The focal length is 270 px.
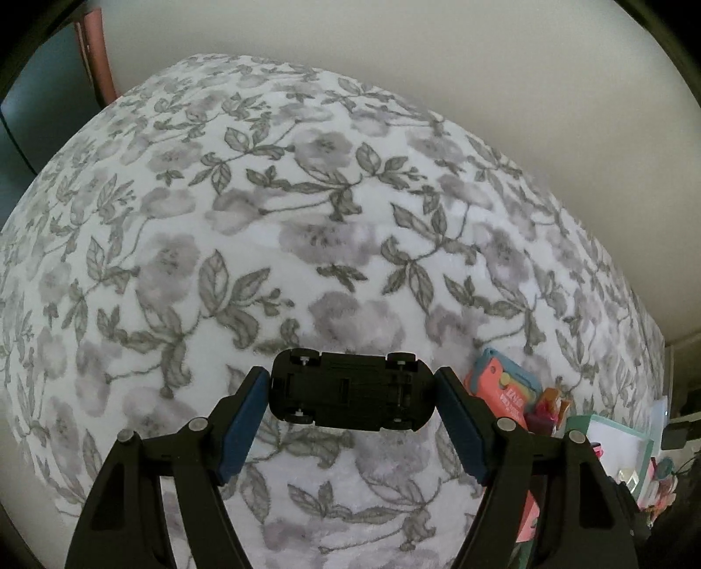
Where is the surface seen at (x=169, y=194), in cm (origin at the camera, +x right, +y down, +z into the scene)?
(-16.9, -10.0, 19.7)

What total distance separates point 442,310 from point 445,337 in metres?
0.021

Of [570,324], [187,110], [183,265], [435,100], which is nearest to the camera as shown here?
[183,265]

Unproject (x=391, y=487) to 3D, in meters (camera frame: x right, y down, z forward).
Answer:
(0.029, 0.126, 0.149)

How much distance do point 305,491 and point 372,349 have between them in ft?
0.354

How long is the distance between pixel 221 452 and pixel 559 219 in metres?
0.412

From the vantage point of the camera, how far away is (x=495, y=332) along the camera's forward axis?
0.649 ft

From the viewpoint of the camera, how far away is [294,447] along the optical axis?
0.150 meters

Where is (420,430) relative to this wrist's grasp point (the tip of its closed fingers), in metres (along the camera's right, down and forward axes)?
(0.049, 0.054, 0.035)

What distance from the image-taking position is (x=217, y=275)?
0.180m

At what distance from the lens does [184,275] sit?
175 mm

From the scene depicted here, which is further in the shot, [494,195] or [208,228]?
[494,195]

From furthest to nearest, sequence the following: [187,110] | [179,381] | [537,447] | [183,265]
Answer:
[187,110] → [183,265] → [179,381] → [537,447]

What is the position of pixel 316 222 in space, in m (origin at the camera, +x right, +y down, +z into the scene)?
(-0.026, -0.062, 0.206)

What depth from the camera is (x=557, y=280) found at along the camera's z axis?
231 mm

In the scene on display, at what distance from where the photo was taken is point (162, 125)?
231 millimetres

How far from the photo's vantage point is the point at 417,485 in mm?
151

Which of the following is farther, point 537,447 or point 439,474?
point 439,474

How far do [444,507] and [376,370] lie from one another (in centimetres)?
14.2

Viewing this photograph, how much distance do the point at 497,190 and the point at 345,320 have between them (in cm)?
23.7

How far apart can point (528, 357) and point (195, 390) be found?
0.864 ft

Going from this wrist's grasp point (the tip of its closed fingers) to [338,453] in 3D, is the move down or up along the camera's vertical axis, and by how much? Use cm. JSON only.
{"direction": "down", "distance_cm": 6.3}

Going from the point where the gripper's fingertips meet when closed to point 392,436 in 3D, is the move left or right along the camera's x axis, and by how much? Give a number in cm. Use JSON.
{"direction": "right", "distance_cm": 2.9}

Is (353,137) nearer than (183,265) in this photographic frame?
No

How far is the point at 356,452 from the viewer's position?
0.508ft

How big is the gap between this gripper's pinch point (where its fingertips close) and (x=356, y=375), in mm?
23

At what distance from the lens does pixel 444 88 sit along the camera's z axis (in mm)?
279
